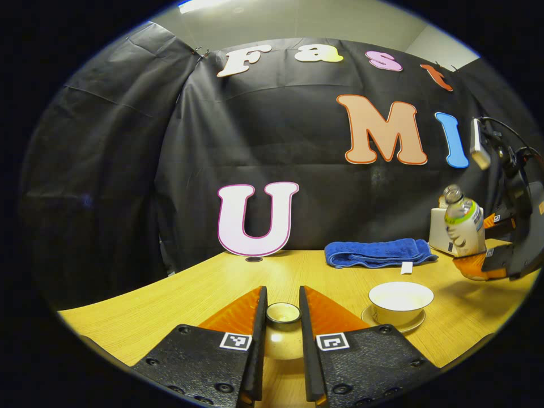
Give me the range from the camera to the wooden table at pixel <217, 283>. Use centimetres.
33.4
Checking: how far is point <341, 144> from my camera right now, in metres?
0.596
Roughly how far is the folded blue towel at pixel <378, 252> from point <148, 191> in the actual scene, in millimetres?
819
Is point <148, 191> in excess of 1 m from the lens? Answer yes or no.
No.
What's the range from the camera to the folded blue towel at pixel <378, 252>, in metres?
0.437
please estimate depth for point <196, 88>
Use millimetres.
688
